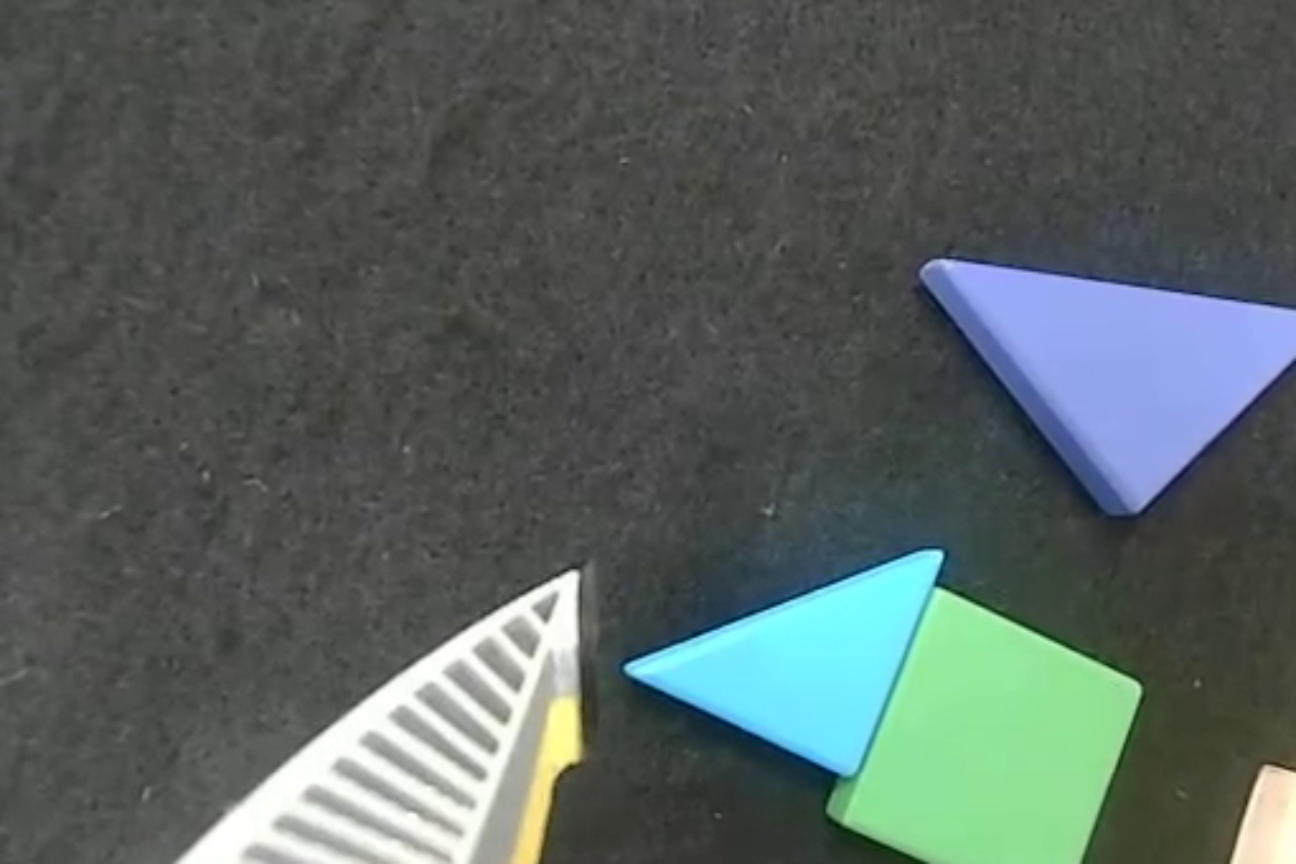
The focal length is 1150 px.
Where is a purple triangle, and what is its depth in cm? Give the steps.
Pixel: (1127, 359)
Edge pixels: (1095, 504), (1126, 286)
Size in the image = √((1126 - 1095)² + (504 - 286)²) = 220 px
True size ≈ 3.2 cm
Depth = focal length · true size / size in the image = 1150 · 3.2 / 220 = 16.7 cm
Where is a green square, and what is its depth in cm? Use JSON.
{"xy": [987, 753], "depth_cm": 15.7}
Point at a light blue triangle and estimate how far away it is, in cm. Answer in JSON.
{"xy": [796, 661], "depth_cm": 15.3}
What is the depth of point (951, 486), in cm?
17.0
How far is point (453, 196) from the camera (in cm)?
15.9
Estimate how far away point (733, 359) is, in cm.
16.5
